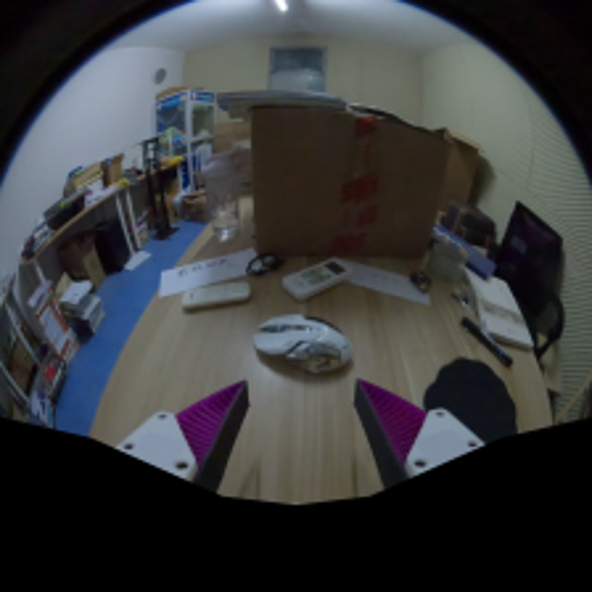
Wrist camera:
The camera sees point (350, 281) at a depth of 42.8 centimetres.
Between point (218, 247) and point (389, 173), the object deeper in the scene is point (218, 247).
Measured from the camera, point (292, 334) is 28.8 centimetres away.
Measured from the camera, the closer of point (225, 474) and point (244, 329) is point (225, 474).
Seen from the camera, point (329, 207) lies at a depth of 41.8 centimetres.
Between point (389, 173) and point (218, 247), the distance is 41.3 centimetres.
From point (225, 474) to point (350, 281) it is 37.3 centimetres.
